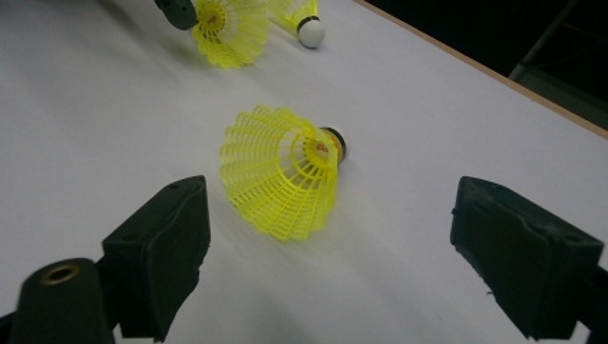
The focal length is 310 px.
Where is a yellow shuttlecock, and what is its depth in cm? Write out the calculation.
Position in the image: (231, 29)
Endpoints: (192, 34), (267, 34)
Span in the image = 267 - 192 = 75 px
Actual span ~ 6.1 cm
Depth = focal length * actual span / span in the image = 310 * 6.1 / 75 = 25.2 cm
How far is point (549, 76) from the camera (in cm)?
139.5
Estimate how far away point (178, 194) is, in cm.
8.3
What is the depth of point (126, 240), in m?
0.062
